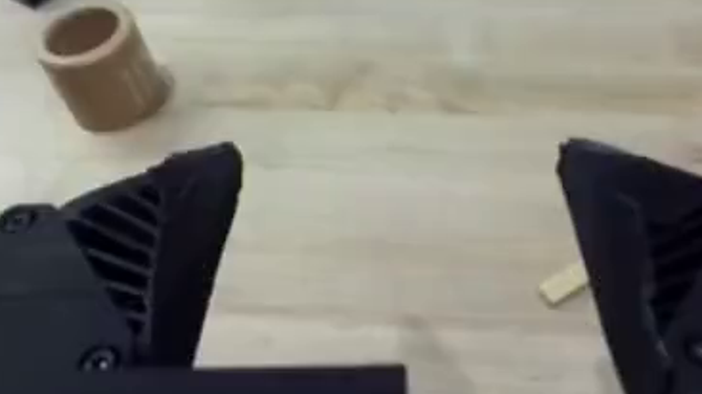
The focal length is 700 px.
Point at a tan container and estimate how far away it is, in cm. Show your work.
Pixel: (108, 77)
Opposite edges: (69, 11), (135, 123)
Size in the image = sqrt((135 - 69)^2 + (123 - 11)^2) = 130 px
Actual size ≈ 7.9 cm
Distance from the camera = focal length * actual size / size in the image = 700 * 7.9 / 130 = 42.5 cm
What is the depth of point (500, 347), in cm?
32.7
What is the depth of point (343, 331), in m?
0.337
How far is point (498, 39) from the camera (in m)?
0.468
